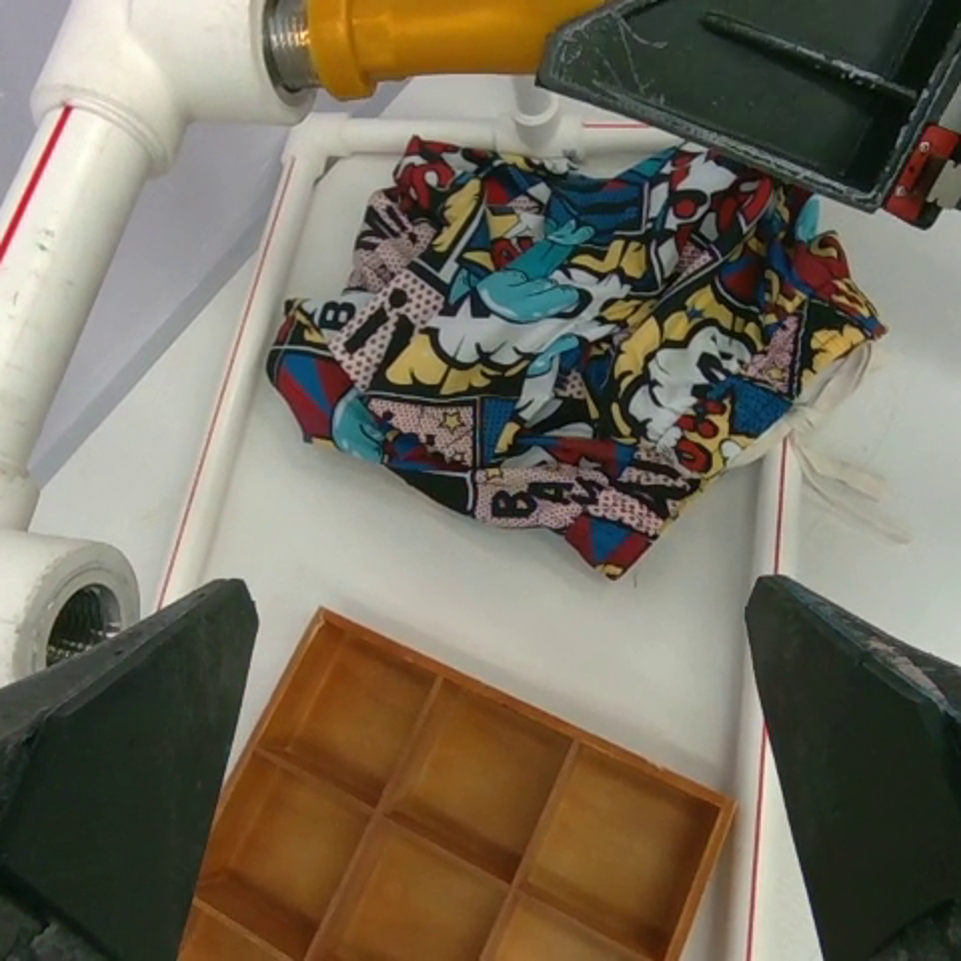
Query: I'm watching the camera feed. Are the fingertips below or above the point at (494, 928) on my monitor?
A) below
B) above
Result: B
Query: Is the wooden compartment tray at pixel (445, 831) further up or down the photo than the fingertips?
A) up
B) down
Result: B
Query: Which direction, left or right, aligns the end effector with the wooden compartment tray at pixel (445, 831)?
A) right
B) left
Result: B
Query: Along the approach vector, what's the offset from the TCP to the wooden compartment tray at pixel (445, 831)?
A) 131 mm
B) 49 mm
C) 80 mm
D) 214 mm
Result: C
